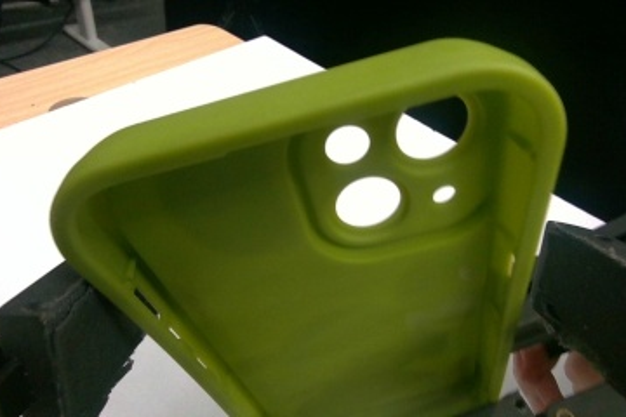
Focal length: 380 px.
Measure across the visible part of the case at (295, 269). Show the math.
Actual size ≈ 7.9 cm
Endpoints: (131, 317), (550, 196)
Size in the image = √((550 − 131)² + (317 − 196)²) = 436 px
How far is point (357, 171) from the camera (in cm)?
7.3
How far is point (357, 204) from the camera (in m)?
0.317
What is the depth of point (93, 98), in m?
0.331
